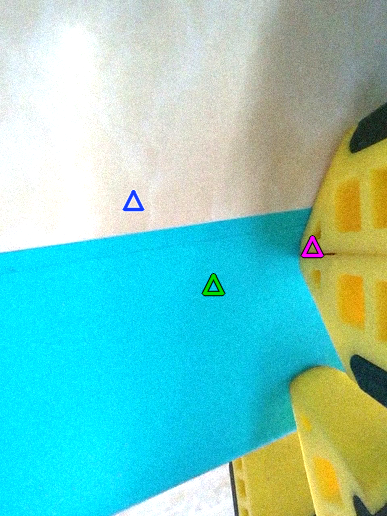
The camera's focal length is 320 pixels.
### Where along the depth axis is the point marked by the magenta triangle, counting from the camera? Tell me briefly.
Depth: 8.1cm.

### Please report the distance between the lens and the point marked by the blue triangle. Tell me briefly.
It's roughly 6.2cm from the lens.

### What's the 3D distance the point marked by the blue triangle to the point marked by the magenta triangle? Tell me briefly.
About 4.7cm apart.

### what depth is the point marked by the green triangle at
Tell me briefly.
It's 8.1cm away.

